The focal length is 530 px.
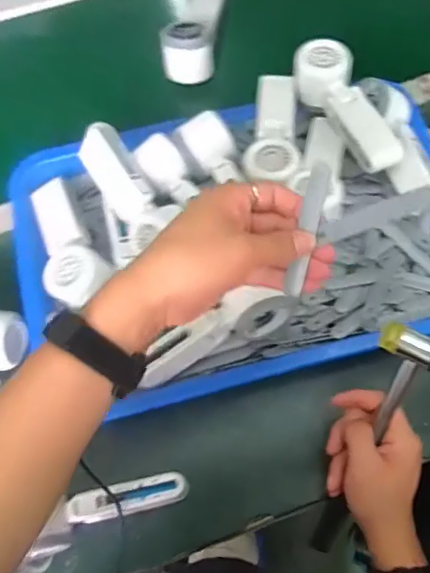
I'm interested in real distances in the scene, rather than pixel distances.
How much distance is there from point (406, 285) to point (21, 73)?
1.09 metres

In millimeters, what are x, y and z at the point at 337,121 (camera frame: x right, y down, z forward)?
(138, -181, 600)

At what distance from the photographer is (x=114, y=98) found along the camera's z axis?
1.50 meters

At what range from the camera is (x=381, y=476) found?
0.42m

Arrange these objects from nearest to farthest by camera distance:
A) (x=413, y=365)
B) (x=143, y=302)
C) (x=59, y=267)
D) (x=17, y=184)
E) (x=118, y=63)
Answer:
(x=143, y=302) → (x=413, y=365) → (x=59, y=267) → (x=17, y=184) → (x=118, y=63)

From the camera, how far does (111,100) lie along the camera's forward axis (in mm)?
1492

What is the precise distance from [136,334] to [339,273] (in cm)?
27.4

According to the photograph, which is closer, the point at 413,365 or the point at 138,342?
the point at 138,342

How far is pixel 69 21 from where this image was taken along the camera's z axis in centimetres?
130.4

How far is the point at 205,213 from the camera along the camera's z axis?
13.93 inches

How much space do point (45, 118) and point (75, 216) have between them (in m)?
0.90

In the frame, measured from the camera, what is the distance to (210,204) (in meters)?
0.36

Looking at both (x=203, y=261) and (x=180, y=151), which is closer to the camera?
(x=203, y=261)

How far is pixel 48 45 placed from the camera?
1.31 metres

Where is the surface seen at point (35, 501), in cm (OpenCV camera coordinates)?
(-11.1, 13.5, 32.8)

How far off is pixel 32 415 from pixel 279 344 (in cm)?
26.7

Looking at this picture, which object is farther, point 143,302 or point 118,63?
point 118,63

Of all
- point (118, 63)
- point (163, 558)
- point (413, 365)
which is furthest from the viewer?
point (118, 63)

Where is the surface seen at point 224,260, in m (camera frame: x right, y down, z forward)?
(0.007, -0.016, 0.350)

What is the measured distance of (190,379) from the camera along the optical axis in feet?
1.72

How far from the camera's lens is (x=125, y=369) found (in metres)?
0.35

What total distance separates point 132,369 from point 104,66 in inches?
49.02

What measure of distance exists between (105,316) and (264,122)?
358 mm
